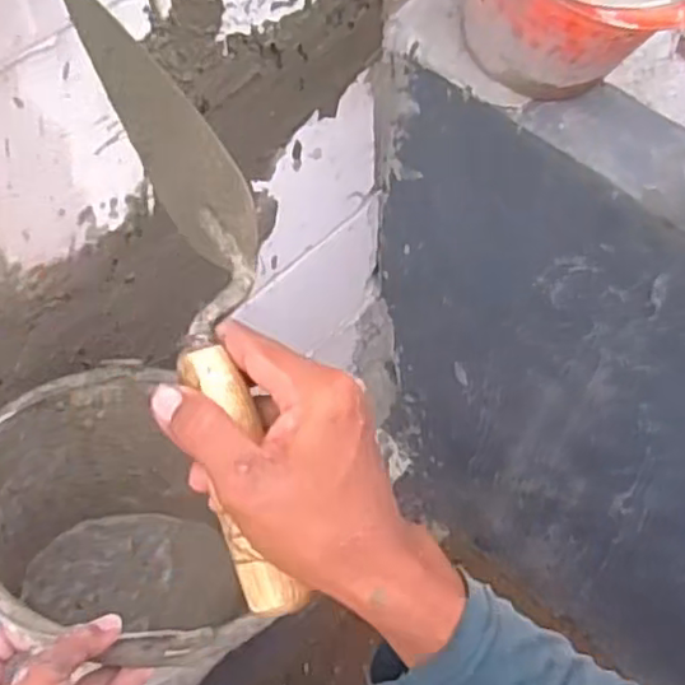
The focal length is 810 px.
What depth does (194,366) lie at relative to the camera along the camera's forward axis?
14.94 inches

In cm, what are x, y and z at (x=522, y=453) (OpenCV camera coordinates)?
(26.7, 16.3, 118.2)

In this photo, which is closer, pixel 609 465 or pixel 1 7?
pixel 1 7

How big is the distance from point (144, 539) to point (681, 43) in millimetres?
794

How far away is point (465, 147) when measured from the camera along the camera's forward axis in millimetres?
843

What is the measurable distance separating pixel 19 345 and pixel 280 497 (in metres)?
0.419

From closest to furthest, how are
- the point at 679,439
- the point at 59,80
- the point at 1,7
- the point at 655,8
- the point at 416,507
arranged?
the point at 1,7
the point at 59,80
the point at 655,8
the point at 679,439
the point at 416,507

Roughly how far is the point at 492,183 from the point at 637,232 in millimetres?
175

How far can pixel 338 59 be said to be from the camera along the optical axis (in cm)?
77.1

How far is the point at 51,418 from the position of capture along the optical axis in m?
0.648

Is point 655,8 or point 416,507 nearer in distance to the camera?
point 655,8

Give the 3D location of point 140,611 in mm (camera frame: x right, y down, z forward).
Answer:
(-165, 222, 688)

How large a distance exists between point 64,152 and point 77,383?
0.595ft

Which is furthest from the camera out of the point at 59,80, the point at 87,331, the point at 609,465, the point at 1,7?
the point at 609,465

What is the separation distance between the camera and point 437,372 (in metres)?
1.201

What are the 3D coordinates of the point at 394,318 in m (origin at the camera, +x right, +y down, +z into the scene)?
(0.077, -0.035, 1.170)

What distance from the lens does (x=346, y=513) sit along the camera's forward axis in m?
0.345

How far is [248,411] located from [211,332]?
42mm

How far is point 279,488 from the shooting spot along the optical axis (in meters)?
0.341

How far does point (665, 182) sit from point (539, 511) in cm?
65.8

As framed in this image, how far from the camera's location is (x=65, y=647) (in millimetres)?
474

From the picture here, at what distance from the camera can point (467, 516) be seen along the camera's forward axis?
1.501 m
